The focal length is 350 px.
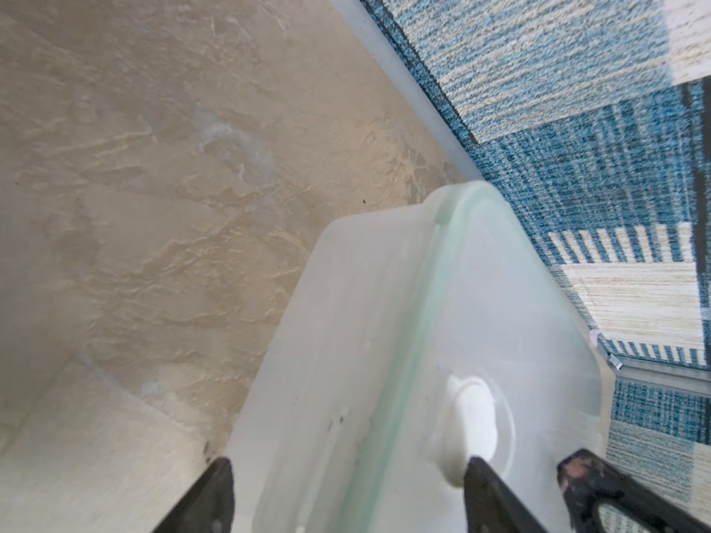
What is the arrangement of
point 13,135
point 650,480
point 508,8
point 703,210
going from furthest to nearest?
1. point 650,480
2. point 703,210
3. point 508,8
4. point 13,135

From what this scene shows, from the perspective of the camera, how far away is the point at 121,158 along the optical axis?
0.358 ft

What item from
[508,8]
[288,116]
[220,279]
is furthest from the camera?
[508,8]

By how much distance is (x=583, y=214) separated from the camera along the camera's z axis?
322 millimetres

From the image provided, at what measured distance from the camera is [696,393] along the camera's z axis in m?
0.552

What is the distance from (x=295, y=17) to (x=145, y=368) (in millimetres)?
145

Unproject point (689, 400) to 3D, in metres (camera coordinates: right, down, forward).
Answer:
(0.521, 0.197, 0.557)

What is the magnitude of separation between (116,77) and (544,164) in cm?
28.0

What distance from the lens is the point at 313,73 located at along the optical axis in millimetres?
161

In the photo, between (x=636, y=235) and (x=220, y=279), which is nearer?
(x=220, y=279)

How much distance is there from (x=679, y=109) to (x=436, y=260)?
0.722 feet

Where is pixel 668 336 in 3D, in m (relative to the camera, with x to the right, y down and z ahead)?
(0.428, 0.091, 0.488)

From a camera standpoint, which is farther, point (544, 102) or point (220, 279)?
point (544, 102)

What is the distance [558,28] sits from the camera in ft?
0.600

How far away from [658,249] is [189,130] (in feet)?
1.313

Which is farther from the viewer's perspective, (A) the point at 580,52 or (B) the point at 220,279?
(A) the point at 580,52

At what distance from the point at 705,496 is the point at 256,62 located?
30.01 inches

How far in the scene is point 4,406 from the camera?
0.292ft

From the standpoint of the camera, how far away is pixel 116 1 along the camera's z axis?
10.8 cm

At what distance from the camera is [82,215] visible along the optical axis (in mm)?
102

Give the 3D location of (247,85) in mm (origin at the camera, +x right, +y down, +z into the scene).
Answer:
(-42, -66, 139)

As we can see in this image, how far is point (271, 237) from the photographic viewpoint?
14.5 centimetres

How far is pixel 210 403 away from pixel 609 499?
0.154 metres
